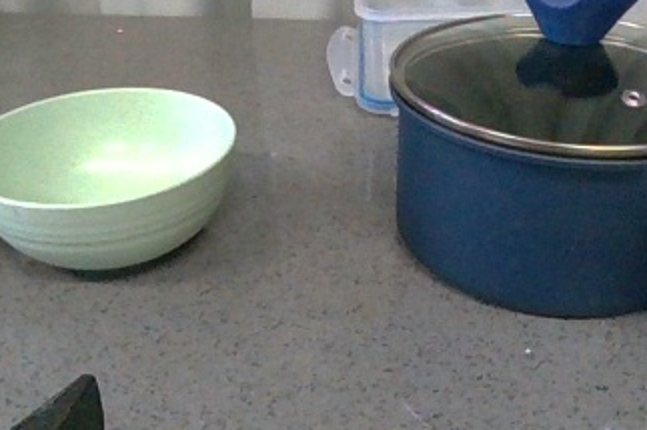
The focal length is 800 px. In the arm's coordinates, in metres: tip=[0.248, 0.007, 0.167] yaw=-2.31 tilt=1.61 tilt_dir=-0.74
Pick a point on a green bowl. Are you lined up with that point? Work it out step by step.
Green bowl: at (93, 179)
Going straight down, the gripper lands: below the picture
Error right in the picture ≈ -0.154 m
Error up in the picture ≈ 0.319 m
Picture right, in the arm's axes = (cos(yaw), sin(yaw)) = (cos(-2.31), sin(-2.31)) = (-0.674, -0.739)
Picture up, in the arm's axes = (-sin(yaw), cos(yaw)) = (0.739, -0.674)
Move = error right · picture right + error up · picture up = -0.154 · (-0.674, -0.739) + 0.319 · (0.739, -0.674) = (0.340, -0.101) m
Target = tip + move = (0.248, 0.007) + (0.340, -0.101) = (0.588, -0.094) m
Length of the move = √(0.340² + (-0.101)²) = 0.355 m
Lined up (within 0.02 m)? 0.355 ≥ 0.02, so no
